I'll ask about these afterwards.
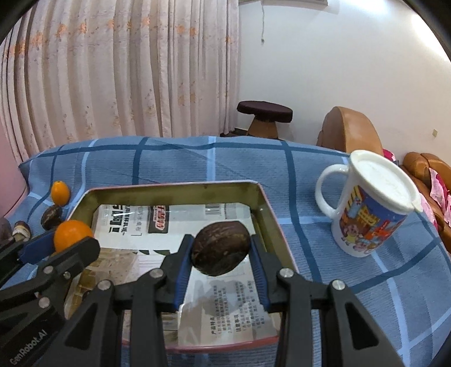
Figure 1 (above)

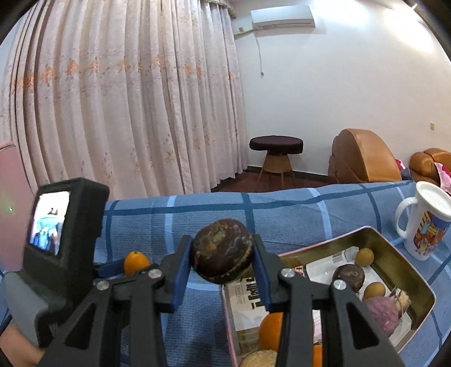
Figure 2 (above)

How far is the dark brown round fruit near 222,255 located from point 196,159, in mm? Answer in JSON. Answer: {"estimate_mm": 1601}
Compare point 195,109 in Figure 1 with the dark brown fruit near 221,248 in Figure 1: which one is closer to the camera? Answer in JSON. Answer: {"estimate": "dark brown fruit near 221,248 in Figure 1"}
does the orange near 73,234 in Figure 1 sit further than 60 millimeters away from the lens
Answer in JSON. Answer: {"estimate": true}
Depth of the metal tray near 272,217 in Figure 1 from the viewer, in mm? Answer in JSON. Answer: {"estimate_mm": 146}
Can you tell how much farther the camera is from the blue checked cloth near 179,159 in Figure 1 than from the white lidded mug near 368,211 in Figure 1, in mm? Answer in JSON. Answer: {"estimate_mm": 103}
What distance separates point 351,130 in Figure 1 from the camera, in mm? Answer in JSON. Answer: {"estimate_mm": 851}
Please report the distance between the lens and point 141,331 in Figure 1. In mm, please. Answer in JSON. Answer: {"estimate_mm": 41}
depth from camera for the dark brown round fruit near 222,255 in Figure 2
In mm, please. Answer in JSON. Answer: {"estimate_mm": 93}
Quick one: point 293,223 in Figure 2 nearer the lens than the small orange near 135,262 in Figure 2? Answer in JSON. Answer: {"estimate": false}
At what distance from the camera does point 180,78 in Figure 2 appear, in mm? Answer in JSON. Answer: {"estimate_mm": 1269}
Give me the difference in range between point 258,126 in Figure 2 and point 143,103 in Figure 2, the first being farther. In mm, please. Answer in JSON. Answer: {"estimate_mm": 1339}
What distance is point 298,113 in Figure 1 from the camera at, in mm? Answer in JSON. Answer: {"estimate_mm": 2083}
